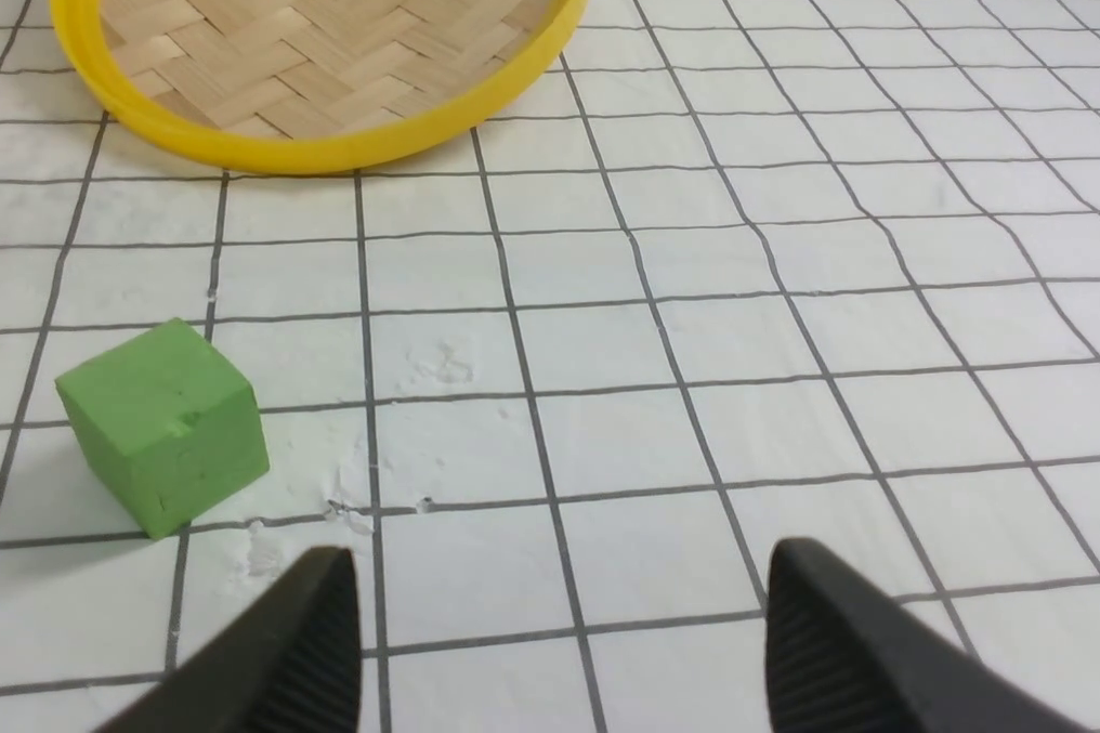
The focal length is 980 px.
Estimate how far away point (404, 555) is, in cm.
25.1
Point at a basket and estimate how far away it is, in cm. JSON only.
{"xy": [282, 63], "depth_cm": 38.5}
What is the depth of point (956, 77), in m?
0.456
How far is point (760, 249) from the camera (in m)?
0.352
